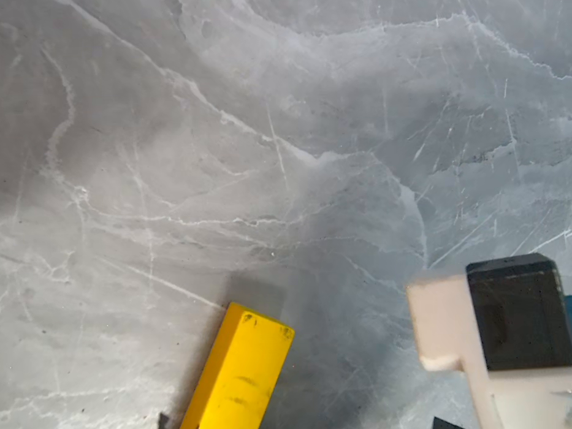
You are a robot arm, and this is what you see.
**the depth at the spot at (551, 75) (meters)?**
0.299

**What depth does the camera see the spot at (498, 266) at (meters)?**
0.136

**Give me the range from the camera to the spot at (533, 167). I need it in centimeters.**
29.7

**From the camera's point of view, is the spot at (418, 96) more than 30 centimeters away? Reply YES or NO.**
NO

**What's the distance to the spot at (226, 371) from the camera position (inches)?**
6.6

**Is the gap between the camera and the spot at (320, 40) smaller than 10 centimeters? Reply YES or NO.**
NO

